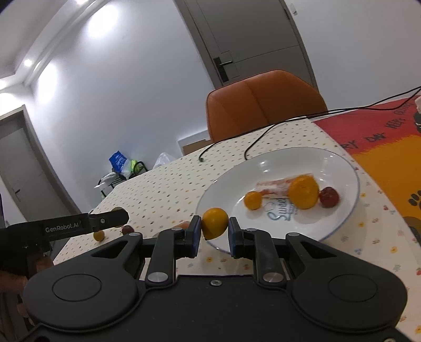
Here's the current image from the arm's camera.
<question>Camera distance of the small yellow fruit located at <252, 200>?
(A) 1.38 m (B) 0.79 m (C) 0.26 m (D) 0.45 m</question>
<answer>(C)</answer>
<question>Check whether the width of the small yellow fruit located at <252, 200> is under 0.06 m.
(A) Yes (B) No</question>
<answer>(A)</answer>
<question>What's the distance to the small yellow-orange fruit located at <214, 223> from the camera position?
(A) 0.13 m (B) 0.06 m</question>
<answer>(A)</answer>
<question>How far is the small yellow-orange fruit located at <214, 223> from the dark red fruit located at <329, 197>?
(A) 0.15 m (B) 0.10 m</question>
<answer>(A)</answer>
